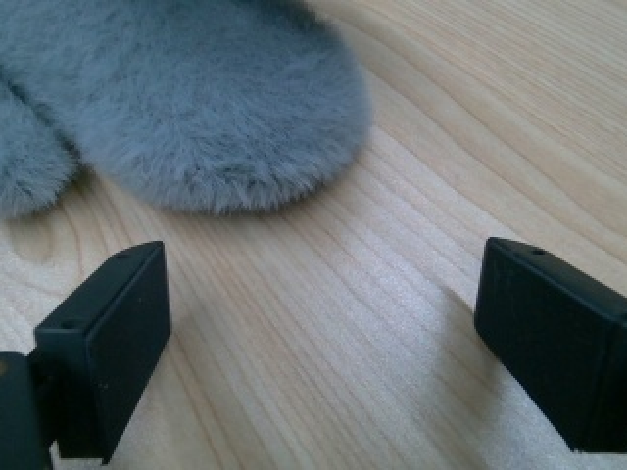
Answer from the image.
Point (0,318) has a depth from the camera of 0.10 metres.
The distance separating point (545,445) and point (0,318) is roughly 0.13 metres.
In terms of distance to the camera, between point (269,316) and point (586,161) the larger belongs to point (586,161).
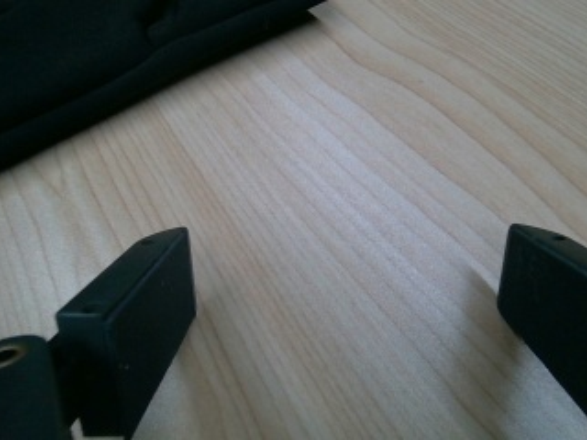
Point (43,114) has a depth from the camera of 0.13 metres.
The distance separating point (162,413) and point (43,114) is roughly 0.10 metres.
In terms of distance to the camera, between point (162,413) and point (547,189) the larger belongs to point (547,189).
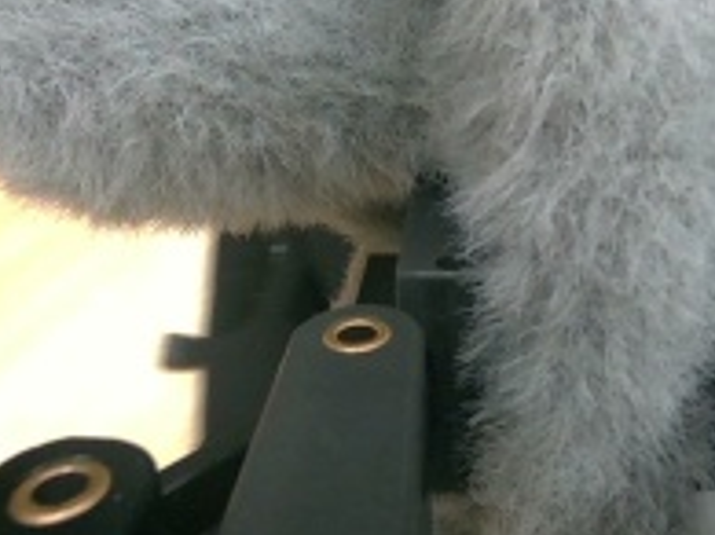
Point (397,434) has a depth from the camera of 0.06 metres.
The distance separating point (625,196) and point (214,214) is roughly 0.05 metres.
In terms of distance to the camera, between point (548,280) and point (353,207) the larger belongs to point (353,207).
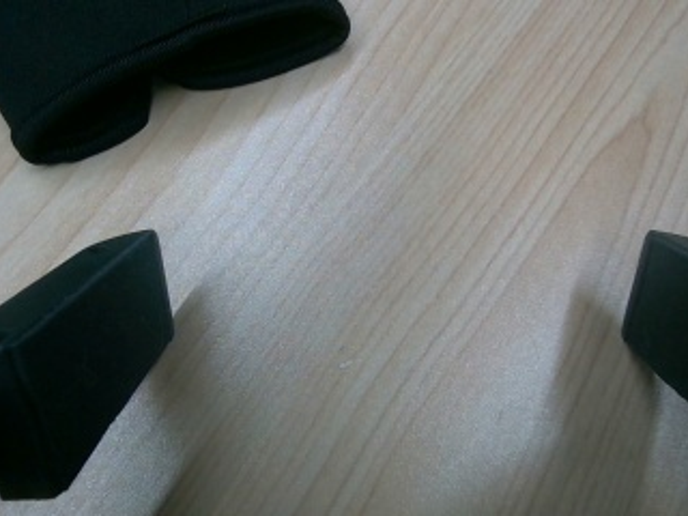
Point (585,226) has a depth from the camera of 0.10 metres.
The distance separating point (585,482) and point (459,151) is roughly 0.08 metres.
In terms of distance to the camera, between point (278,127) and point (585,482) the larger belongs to point (278,127).
